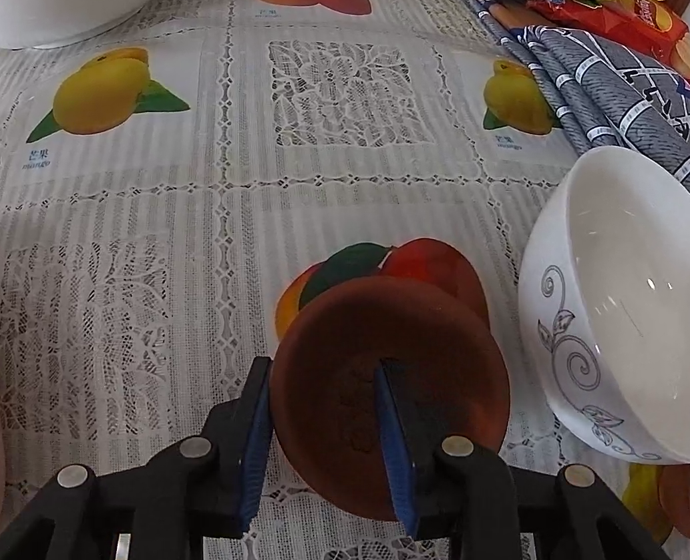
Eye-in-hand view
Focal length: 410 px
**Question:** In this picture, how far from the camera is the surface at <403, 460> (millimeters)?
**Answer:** 77 mm

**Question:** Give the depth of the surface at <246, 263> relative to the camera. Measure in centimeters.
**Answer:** 15.3 cm

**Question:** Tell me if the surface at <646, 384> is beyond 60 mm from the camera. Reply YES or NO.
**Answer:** YES

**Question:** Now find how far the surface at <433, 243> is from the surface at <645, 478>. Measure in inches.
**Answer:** 6.2 in

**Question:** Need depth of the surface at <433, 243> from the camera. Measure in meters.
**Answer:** 0.170 m

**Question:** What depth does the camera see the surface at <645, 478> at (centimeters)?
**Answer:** 14.0 cm

